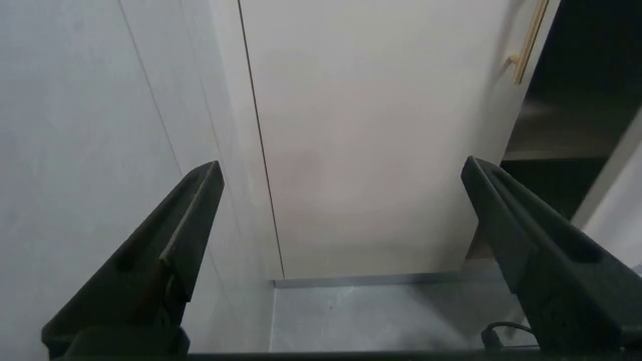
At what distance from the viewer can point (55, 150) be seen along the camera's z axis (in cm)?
16.2

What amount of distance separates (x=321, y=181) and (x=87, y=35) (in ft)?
1.31

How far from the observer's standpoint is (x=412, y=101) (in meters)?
0.47

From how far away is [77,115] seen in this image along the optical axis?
17.6 centimetres

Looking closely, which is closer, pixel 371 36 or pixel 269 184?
pixel 371 36

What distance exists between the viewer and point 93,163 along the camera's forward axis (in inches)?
7.41

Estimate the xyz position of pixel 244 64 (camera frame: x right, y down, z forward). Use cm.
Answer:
(-9.7, -15.2, 41.7)

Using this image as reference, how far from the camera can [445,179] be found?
564 millimetres

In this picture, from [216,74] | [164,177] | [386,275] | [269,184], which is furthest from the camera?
[386,275]

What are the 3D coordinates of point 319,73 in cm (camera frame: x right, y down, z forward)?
(0.0, -14.5, 43.0)

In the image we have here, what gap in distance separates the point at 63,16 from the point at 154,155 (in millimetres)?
108

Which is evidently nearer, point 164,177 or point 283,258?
point 164,177

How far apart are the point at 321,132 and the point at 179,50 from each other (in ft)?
0.78

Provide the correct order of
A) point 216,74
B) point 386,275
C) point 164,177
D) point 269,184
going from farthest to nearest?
point 386,275 > point 269,184 > point 216,74 > point 164,177

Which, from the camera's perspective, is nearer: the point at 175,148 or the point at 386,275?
the point at 175,148

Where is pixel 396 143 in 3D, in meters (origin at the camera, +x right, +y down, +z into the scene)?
(0.121, -0.062, 0.509)

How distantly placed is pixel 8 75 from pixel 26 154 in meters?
0.03

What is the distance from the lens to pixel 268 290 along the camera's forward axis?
699 millimetres

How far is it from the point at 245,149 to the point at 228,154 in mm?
65

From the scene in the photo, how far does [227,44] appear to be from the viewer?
1.322 feet

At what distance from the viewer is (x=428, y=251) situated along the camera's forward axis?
26.83 inches

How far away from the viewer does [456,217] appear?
62.2 cm

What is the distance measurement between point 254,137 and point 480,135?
0.35 meters
